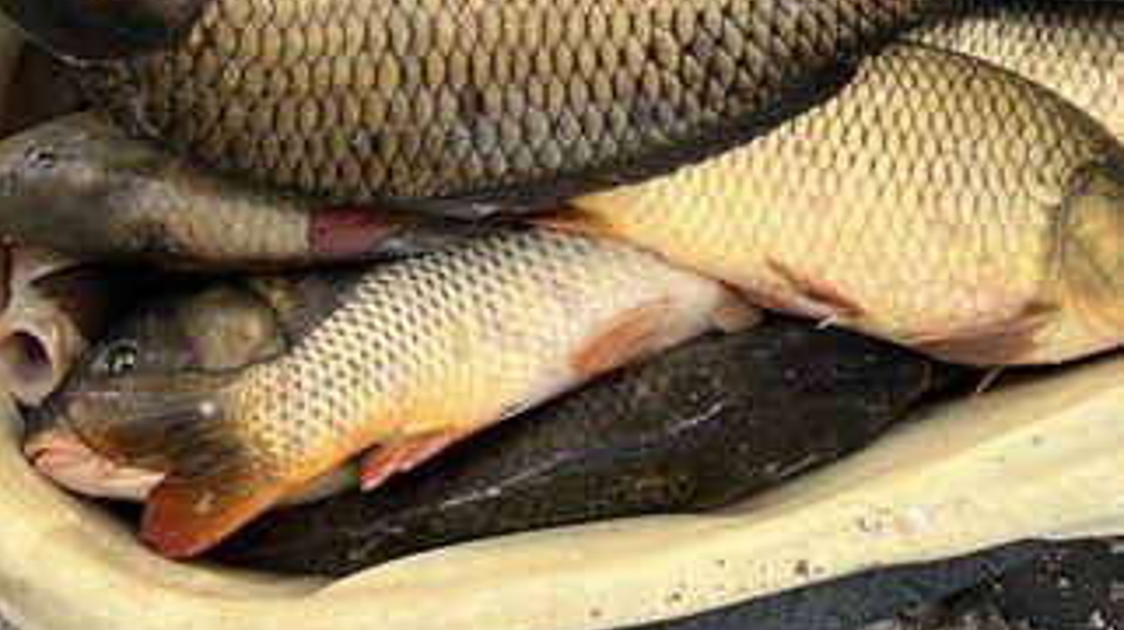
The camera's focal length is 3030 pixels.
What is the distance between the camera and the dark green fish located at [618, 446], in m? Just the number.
1.25
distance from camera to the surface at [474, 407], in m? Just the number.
1.25
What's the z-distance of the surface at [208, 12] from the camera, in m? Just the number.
1.20
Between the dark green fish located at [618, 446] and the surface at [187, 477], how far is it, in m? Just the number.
0.18
